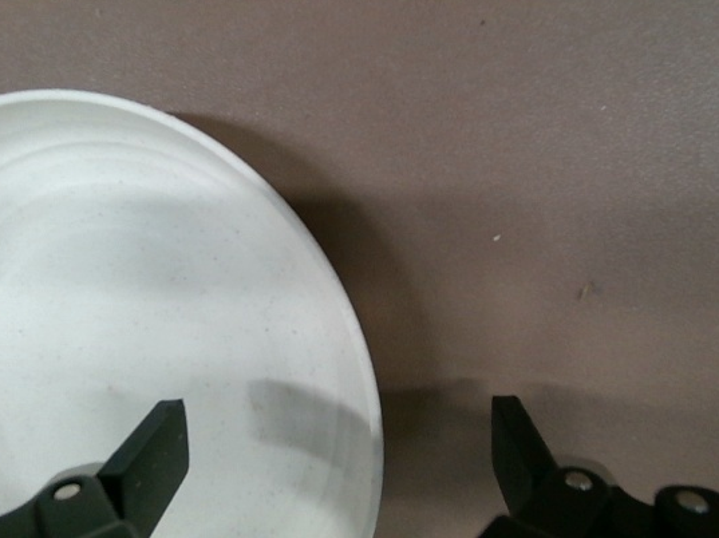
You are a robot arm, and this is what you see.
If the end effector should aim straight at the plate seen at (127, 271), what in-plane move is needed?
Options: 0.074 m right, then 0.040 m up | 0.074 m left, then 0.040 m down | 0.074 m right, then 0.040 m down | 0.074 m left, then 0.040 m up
0.074 m left, then 0.040 m up
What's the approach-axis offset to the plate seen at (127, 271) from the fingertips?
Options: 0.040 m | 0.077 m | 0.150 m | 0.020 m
0.020 m
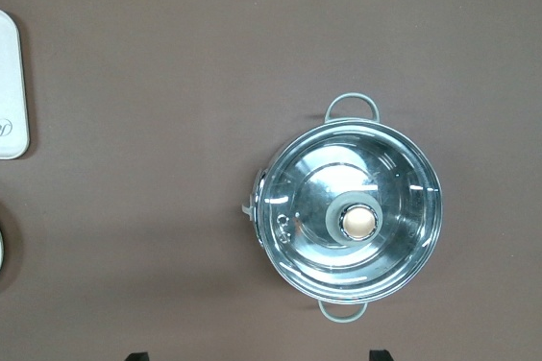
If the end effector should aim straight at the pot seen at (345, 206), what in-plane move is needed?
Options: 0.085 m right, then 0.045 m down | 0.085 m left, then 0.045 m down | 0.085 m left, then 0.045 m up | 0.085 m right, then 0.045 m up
0.085 m right, then 0.045 m up
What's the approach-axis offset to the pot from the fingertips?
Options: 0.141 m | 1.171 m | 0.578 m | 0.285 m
0.285 m
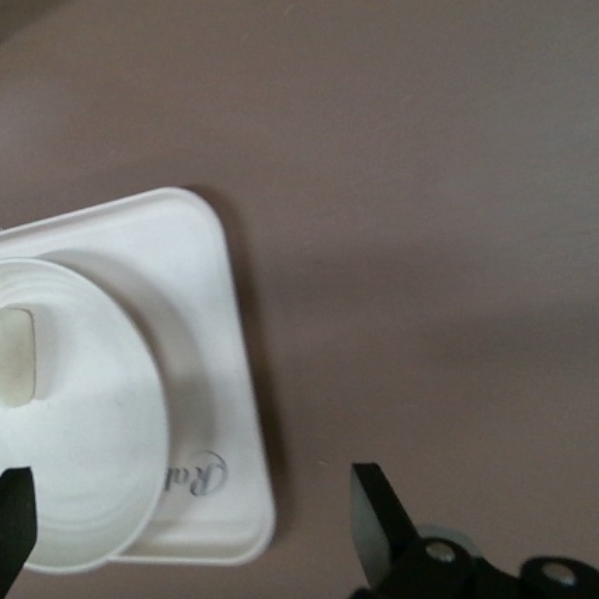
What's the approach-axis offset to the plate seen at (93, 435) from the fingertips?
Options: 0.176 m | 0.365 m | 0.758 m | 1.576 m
0.176 m
